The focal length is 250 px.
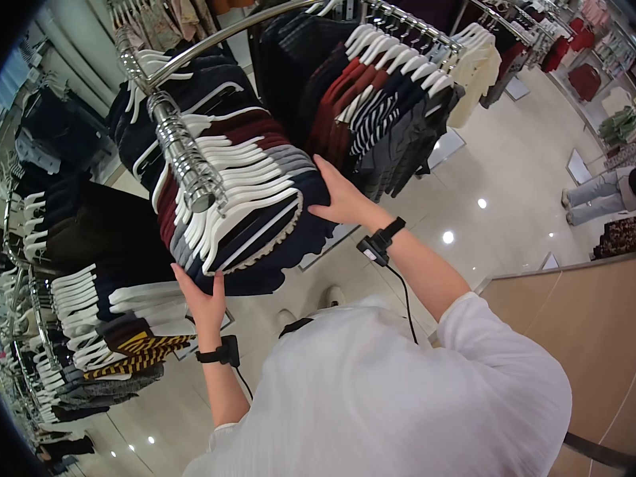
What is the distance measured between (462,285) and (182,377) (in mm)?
1862

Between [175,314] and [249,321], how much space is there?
94.3 cm

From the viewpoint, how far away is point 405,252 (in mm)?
401

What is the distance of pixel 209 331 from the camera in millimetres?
415

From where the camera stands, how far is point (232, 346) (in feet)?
1.526

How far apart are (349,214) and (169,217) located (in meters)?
0.386

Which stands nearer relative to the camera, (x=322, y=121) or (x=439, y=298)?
(x=439, y=298)

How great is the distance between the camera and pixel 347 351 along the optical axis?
0.300 metres

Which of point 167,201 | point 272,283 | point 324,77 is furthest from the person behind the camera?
point 272,283

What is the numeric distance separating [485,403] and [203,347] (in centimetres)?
46.7

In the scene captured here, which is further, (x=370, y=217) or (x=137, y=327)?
(x=137, y=327)

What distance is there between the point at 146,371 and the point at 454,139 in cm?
254.6

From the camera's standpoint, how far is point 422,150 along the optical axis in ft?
2.397

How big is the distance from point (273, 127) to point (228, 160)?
18.5 cm

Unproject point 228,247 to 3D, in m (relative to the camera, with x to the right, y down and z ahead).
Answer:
(-0.173, 0.018, 0.447)

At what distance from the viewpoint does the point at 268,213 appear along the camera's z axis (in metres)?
0.454

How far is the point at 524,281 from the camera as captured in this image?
88.1 cm

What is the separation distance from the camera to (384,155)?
1.798 ft

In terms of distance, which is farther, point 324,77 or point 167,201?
point 324,77

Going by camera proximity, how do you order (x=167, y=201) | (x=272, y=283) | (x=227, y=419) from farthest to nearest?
(x=272, y=283) > (x=167, y=201) > (x=227, y=419)

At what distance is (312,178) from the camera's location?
19.56 inches

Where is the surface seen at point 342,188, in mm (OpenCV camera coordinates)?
(45, -95, 456)

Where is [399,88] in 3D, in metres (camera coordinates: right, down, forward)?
(0.186, -0.355, 0.475)
